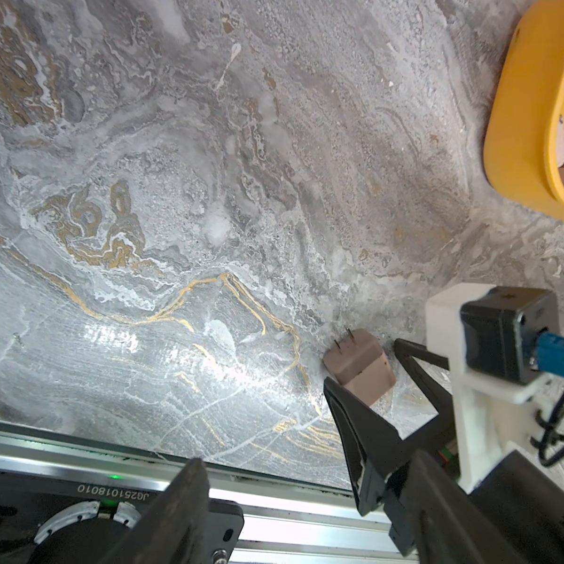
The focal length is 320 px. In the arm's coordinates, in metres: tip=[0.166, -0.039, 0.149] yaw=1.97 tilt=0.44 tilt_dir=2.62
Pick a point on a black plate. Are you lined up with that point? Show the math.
Black plate: at (11, 492)
Where the gripper would land: (239, 327)
Gap right in the picture ≈ -0.140 m
Gap up in the picture ≈ -0.081 m
Picture right, in the arm's axes = (cos(yaw), sin(yaw)) = (cos(1.97), sin(1.97)) = (-0.389, 0.921)
Picture up, in the arm's axes = (-sin(yaw), cos(yaw)) = (-0.921, -0.389)
Move = gap right · picture right + gap up · picture up = -0.140 · (-0.389, 0.921) + (-0.081) · (-0.921, -0.389) = (0.129, -0.097) m
New position = tip + move = (0.166, -0.039) + (0.129, -0.097) = (0.295, -0.136) m
Distance to move = √(0.129² + (-0.097)²) = 0.161 m
Lined up (within 0.02 m)? 0.161 ≥ 0.02, so no
